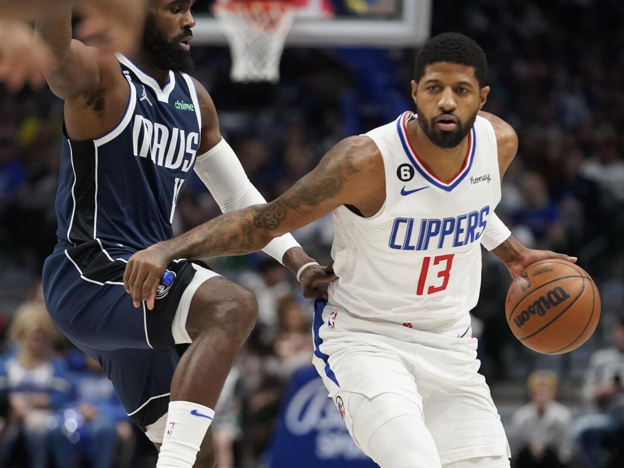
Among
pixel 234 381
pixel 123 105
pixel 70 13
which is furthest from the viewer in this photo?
pixel 234 381

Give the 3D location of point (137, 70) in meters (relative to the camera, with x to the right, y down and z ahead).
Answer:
(-0.78, -0.73, 9.02)

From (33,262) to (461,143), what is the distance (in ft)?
61.0

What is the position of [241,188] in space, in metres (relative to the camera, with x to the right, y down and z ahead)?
(-0.35, -0.23, 10.18)

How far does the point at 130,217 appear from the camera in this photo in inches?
347

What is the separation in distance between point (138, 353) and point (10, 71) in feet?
17.3

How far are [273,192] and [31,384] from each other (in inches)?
304

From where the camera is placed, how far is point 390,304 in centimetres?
911

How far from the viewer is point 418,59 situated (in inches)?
355

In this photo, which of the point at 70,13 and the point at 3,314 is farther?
the point at 3,314

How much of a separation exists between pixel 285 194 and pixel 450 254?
91cm

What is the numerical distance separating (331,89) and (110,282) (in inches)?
1030

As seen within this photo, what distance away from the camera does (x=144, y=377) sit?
30.4 ft

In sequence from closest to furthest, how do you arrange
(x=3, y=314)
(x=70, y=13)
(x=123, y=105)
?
(x=70, y=13) < (x=123, y=105) < (x=3, y=314)

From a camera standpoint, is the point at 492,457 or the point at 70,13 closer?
the point at 70,13

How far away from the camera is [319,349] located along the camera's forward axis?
9414 millimetres

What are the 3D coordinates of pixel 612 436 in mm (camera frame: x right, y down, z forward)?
(2778, 1876, 18638)

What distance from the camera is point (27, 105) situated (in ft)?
106

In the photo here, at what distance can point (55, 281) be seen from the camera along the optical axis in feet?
29.0

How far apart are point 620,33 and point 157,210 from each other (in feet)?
99.1

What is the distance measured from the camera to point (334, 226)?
9.59 m

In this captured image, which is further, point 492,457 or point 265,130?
point 265,130

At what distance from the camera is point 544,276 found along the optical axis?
973 centimetres
